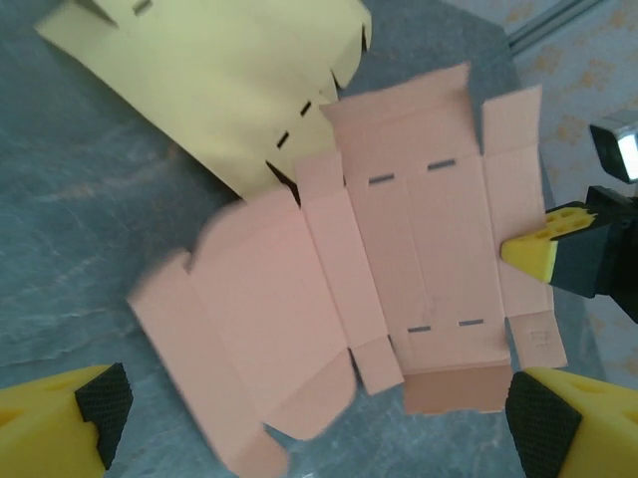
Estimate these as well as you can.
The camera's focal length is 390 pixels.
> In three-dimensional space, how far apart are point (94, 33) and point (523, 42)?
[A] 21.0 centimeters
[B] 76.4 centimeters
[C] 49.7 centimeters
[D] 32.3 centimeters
B
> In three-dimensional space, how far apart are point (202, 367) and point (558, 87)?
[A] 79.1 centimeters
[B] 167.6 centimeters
A
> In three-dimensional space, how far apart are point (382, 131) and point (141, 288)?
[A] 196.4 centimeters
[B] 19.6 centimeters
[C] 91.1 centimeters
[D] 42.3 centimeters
B
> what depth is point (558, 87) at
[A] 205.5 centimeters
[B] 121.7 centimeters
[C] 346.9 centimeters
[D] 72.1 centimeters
D
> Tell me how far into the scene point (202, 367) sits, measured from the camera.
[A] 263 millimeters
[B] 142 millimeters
A
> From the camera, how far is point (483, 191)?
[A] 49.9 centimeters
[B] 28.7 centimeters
B
